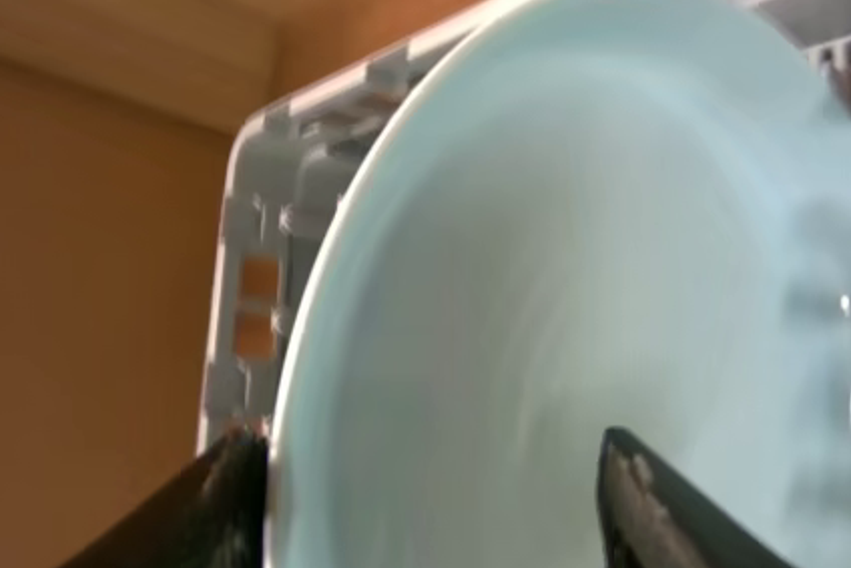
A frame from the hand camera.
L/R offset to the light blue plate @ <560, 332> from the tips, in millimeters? 26 mm right
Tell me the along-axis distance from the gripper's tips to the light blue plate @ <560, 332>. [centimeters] around 4.1 cm
